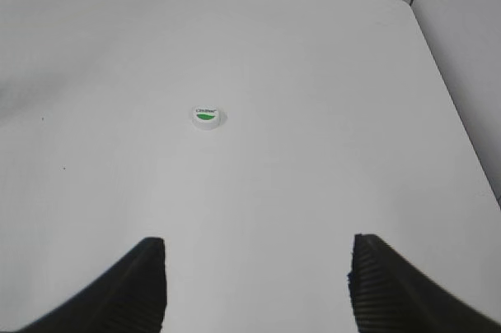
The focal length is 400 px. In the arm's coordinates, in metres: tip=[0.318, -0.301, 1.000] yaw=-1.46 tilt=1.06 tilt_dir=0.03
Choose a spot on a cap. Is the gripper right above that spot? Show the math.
Cap: at (208, 117)
Spot straight below the gripper: below the image
Error right in the image ≈ -0.024 m
Error up in the image ≈ 0.285 m
Image right, in the arm's axes = (cos(yaw), sin(yaw)) = (cos(-1.46), sin(-1.46)) = (0.111, -0.994)
Image up, in the arm's axes = (-sin(yaw), cos(yaw)) = (0.994, 0.111)
Move = error right * image right + error up * image up = -0.024 * (0.111, -0.994) + 0.285 * (0.994, 0.111) = (0.281, 0.055) m
Target = tip + move = (0.318, -0.301) + (0.281, 0.055) = (0.599, -0.246) m
Distance to move = sqrt(0.281^2 + 0.055^2) = 0.286 m
Lined up (within 0.02 m)? 0.286 >= 0.02, so no
